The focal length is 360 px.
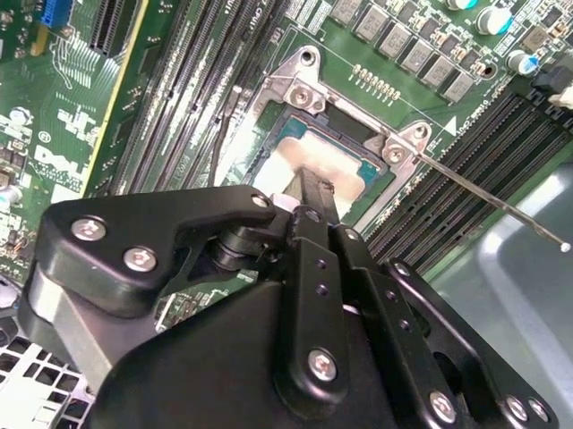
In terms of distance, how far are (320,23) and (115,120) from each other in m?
0.08

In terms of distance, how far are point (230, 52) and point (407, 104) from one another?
0.240ft

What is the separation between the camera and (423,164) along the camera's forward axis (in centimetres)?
15.8

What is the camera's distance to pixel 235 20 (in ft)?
0.42

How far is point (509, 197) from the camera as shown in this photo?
6.34 inches

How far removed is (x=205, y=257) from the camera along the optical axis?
0.357 ft

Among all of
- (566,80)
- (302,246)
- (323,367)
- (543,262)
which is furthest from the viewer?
(543,262)

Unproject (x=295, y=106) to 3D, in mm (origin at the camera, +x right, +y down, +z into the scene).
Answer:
(4, -42, 141)

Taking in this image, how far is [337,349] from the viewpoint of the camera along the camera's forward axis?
6.6 cm

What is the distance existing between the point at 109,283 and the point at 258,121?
10.2cm

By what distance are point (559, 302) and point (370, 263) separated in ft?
0.27

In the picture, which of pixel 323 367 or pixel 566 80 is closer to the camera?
pixel 323 367

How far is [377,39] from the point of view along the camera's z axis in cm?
13.0

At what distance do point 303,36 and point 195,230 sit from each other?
87mm

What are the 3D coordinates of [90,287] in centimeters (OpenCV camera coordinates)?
(-3.5, 1.4, 6.3)

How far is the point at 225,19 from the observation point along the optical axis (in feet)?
0.42

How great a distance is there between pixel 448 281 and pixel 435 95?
3.84 inches

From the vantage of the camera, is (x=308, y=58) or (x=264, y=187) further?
(x=264, y=187)

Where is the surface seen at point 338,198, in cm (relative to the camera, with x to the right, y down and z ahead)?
(2.4, -0.6, 15.9)

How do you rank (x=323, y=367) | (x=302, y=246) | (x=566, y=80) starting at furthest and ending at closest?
(x=566, y=80)
(x=302, y=246)
(x=323, y=367)

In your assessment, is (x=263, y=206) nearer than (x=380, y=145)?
Yes

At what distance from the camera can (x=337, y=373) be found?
62mm

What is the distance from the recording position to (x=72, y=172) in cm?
16.6
